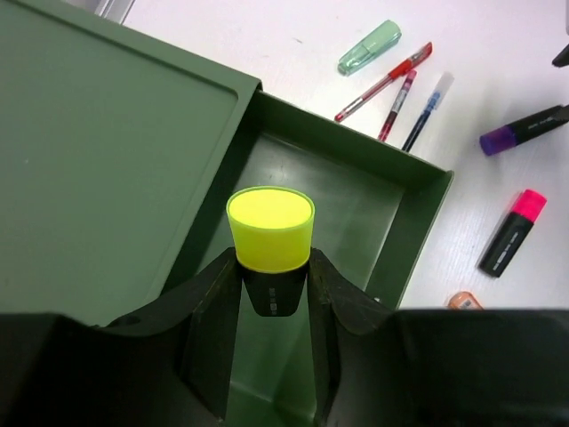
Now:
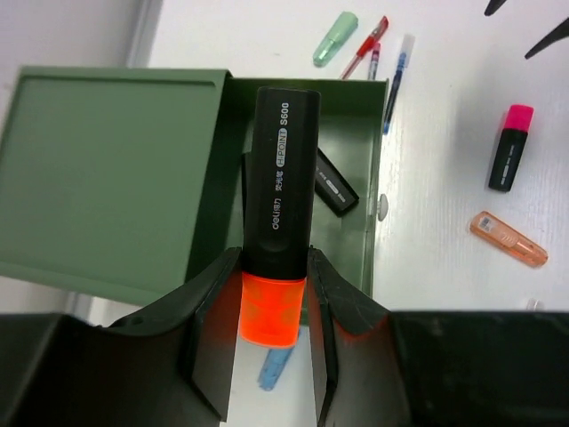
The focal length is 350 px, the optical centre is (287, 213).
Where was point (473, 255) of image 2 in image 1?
hidden
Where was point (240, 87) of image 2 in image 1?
[265, 103]
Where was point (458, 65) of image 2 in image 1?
[488, 126]
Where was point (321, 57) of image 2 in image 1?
[348, 64]
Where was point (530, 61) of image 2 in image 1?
[557, 148]
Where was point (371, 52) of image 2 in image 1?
[404, 77]
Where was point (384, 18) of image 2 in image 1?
[429, 44]
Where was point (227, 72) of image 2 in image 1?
[258, 84]
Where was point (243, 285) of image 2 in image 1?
moved
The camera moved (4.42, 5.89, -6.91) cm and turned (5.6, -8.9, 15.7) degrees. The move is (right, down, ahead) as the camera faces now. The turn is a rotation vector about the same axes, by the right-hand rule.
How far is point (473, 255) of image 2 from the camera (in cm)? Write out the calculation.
Same point in image 1: hidden, so can't triangulate
Depth by eye ≈ 40.6 cm
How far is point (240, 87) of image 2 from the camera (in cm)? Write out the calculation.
Same point in image 1: (265, 103)
Lens distortion: small
Without the rotation = (265, 103) rotated by (-5.6, 8.9, -15.7) degrees = (295, 142)
Shift in x = 295 − 240 = 55 px
Pixels from centre = 295 − 287 = 8 px
Depth = (focal length × move right − pixels from centre × move ahead) ÷ shift = (350 × 4.42 − 8 × (-6.91)) ÷ 55 = (1547 − (-55.28)) ÷ 55 = 1602.28 ÷ 55 = 29.1 cm
